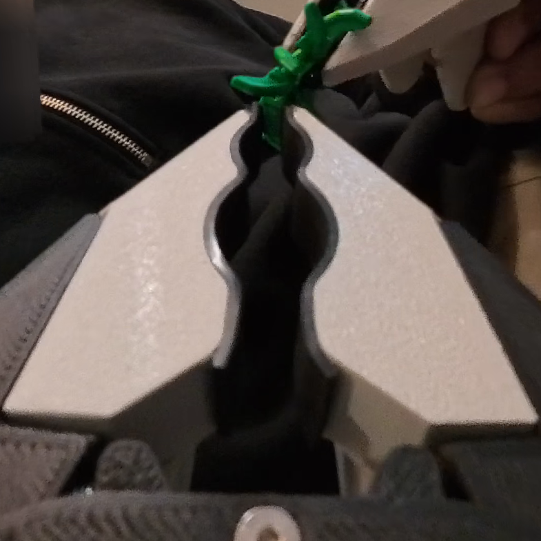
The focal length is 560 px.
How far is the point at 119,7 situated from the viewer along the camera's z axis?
1.154 ft

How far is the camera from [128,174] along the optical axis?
28.1cm

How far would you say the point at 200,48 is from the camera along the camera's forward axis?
13.31 inches

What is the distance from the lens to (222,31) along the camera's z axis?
1.218 ft

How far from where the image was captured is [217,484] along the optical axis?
8.03 inches

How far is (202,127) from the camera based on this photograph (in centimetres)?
30.5

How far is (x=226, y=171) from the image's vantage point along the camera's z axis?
0.10 meters

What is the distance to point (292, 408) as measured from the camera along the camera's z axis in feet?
0.67

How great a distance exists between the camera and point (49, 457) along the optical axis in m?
0.07
